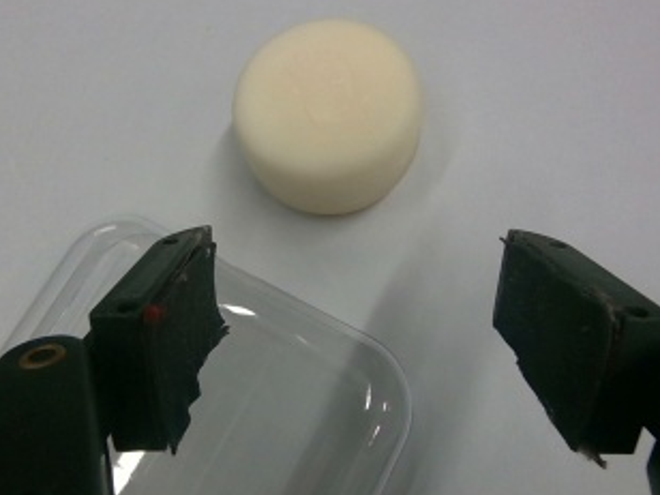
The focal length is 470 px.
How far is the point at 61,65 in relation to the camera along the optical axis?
220 mm

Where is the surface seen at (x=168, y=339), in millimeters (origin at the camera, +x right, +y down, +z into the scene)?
(-26, 15, 74)

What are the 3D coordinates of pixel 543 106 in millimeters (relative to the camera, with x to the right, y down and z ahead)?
(83, -55, 183)

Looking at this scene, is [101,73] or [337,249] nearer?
[337,249]

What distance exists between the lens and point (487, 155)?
0.586 ft

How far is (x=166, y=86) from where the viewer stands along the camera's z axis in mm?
208

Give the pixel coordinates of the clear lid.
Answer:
(290, 399)

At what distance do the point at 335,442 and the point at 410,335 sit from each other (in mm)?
43

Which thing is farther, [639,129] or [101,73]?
[101,73]

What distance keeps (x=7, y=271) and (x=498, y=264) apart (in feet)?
0.638

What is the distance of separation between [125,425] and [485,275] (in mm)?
128

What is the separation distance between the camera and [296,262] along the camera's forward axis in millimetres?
174

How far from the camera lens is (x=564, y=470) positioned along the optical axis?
0.470 feet

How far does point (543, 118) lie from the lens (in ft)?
0.593

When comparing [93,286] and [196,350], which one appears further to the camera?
[93,286]

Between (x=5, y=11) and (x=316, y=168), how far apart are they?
21.3 cm

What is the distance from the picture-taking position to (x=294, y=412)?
0.515 feet

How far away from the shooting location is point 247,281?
0.569ft
